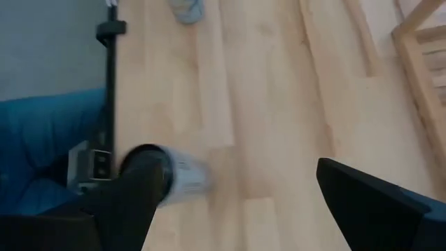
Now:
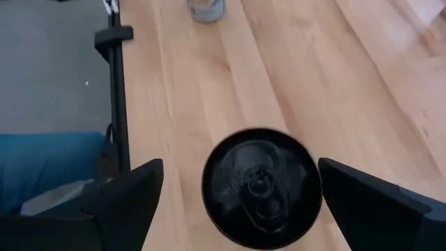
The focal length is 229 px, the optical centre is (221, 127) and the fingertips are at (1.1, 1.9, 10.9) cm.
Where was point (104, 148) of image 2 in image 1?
[97, 125]
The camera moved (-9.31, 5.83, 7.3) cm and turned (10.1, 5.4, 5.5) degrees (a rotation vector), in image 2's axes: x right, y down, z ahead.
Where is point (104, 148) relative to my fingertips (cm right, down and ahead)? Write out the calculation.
Same point in image 1: (97, 125)
Lens distortion: small
Corrected for the turn = (97, 125) rotated by (-10.1, -5.4, -5.5) degrees = (67, 181)
Disparity in x = 67 - 104 = -37 px
Pixels from centre = 67 - 221 = -154 px
Depth = (focal length × move right - pixels from centre × move ahead) / disparity = (229 × (-9.31) - (-154) × 7.3) / (-37) = (-2131.99 - (-1124.2)) / (-37) = -1007.79 / (-37) = 27.2 cm
Right of the camera = (x - centre x) × depth / focal length = (104 - 221) × 27.2 / 229 = -13.9 cm
Down from the camera = (y - centre y) × depth / focal length = (148 - 127) × 27.2 / 229 = 2.5 cm
Offset = (right, down, depth) - fingertips = (-13.9, 2.5, 27.2) - (1.1, 1.9, 10.9) = (-15.0, 0.6, 16.3) cm
Between the fingers? no
